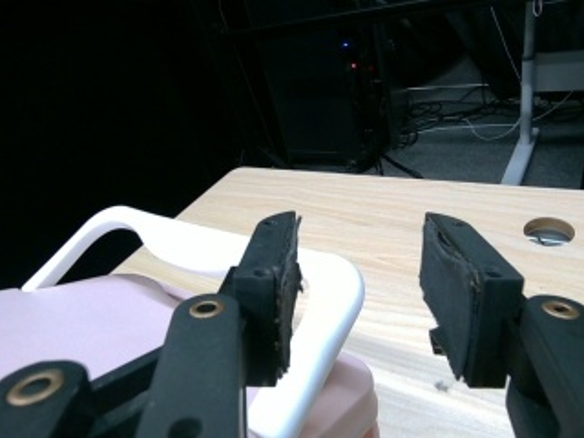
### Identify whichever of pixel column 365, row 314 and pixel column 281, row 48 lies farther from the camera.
pixel column 281, row 48

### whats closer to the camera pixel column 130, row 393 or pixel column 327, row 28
pixel column 130, row 393

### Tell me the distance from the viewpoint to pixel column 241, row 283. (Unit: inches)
3

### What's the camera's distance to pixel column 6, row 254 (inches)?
37

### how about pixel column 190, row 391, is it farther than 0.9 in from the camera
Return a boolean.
true

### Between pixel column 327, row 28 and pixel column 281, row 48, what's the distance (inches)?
19

